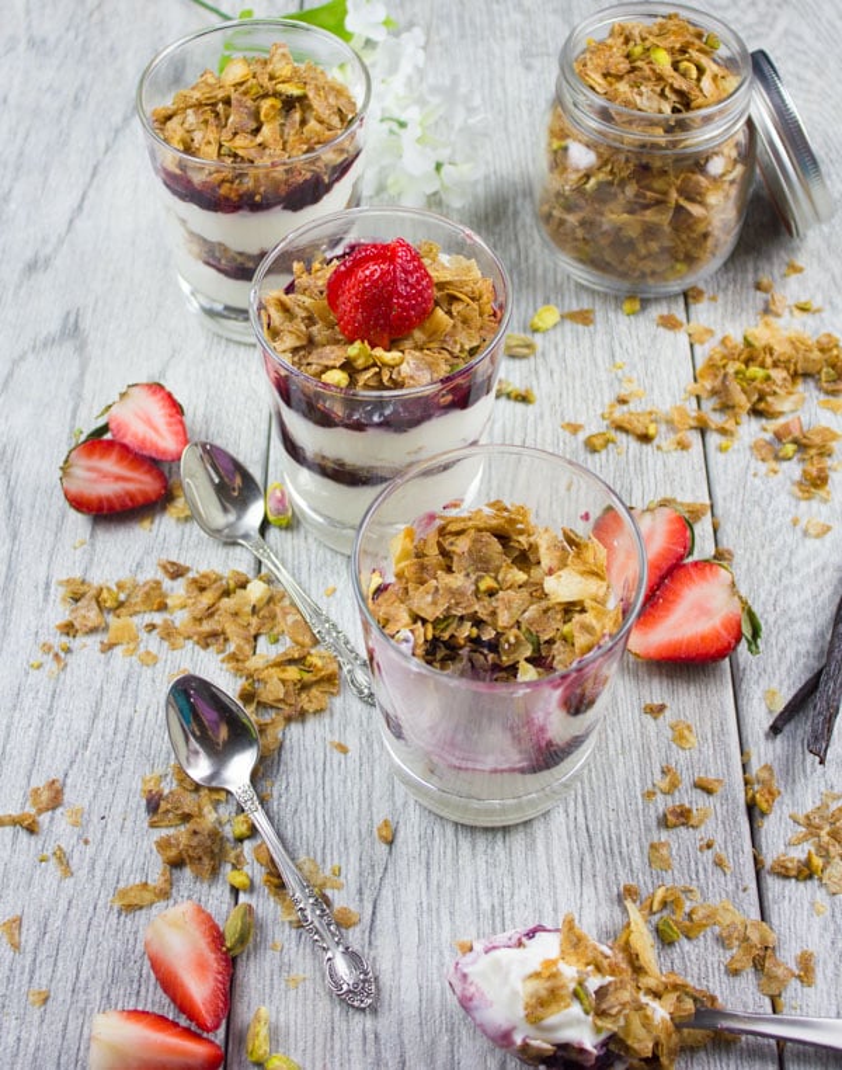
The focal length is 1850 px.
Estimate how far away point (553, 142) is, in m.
0.656
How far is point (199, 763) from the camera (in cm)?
54.3
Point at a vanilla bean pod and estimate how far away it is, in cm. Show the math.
Location: (796, 702)
Edges: (772, 733), (823, 666)
Span in the image = √((823 − 772)² + (733 − 666)²) = 84 px
Actual span ≈ 2.5 cm
Distance = focal length × actual span / span in the image = 1850 × 2.5 / 84 = 55.1 cm
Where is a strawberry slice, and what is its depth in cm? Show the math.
Location: (695, 617)
Edges: (629, 636), (745, 601)
Span in the image = √((745 − 629)² + (636 − 601)²) = 121 px
Actual span ≈ 3.7 cm
Distance = focal length × actual span / span in the image = 1850 × 3.7 / 121 = 56.6 cm
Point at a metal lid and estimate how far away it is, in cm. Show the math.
Location: (786, 152)
Edges: (755, 52), (809, 228)
Span in the image = √((809 − 755)² + (228 − 52)²) = 184 px
Actual span ≈ 6.6 cm
Distance = focal length × actual span / span in the image = 1850 × 6.6 / 184 = 66.4 cm
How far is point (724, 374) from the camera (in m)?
0.647
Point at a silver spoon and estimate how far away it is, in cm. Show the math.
Location: (232, 768)
Edges: (178, 678), (366, 1004)
Span in the image = √((366 − 178)² + (1004 − 678)²) = 376 px
Actual span ≈ 11.1 cm
Distance = focal length × actual span / span in the image = 1850 × 11.1 / 376 = 54.6 cm
